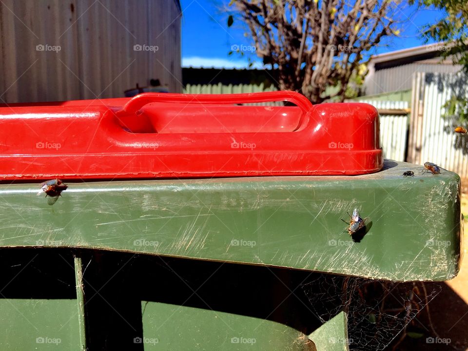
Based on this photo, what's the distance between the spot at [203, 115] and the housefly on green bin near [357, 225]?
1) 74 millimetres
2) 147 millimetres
2
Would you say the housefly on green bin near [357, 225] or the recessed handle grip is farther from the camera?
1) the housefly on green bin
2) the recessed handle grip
2
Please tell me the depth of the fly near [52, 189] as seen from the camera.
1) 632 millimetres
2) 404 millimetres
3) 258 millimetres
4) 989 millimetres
3
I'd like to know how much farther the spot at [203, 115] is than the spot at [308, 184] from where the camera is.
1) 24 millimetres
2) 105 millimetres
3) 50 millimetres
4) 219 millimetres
2
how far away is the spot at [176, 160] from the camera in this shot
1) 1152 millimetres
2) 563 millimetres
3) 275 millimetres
3
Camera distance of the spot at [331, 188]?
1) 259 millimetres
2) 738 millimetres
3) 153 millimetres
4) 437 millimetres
1
